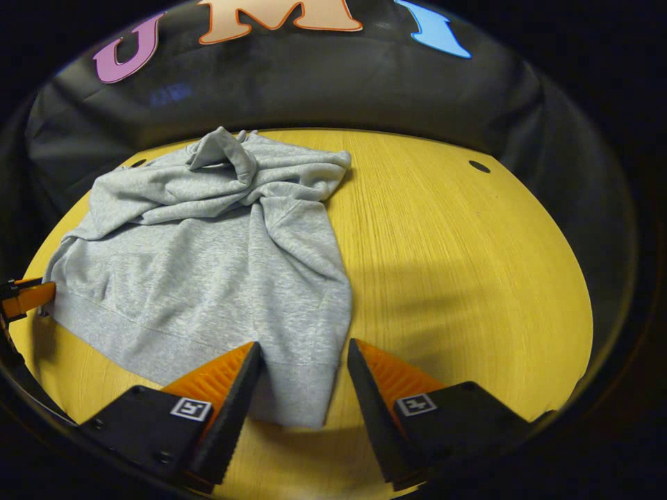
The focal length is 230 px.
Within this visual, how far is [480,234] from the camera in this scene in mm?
252

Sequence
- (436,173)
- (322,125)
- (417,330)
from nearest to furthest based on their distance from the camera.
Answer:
(417,330) → (436,173) → (322,125)

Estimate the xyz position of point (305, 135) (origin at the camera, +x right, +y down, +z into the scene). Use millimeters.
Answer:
(-55, -301, 453)

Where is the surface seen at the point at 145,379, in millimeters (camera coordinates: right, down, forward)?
(-143, 118, 98)

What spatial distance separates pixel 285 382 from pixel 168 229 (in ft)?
0.74

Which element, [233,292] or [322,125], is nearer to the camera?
[233,292]

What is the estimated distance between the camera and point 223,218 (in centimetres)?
23.5

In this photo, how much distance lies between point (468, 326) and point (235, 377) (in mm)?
191

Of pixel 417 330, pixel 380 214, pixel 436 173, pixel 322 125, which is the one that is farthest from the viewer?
pixel 322 125

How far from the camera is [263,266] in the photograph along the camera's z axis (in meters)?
0.18

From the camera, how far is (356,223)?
25.4cm

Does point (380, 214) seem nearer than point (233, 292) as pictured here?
No

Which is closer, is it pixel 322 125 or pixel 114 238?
pixel 114 238

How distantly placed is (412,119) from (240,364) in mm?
636

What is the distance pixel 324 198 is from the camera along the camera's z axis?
26.1 centimetres

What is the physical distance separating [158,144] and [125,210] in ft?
1.68

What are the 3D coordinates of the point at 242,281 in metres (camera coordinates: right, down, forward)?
(-0.076, 0.030, 0.176)

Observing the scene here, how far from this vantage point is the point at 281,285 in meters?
0.17

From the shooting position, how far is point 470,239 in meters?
0.24

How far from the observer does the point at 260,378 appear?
0.386 feet

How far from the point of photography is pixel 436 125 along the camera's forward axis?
46.2 cm

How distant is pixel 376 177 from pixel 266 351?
31.0 cm

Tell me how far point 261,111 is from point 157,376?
2.020 ft
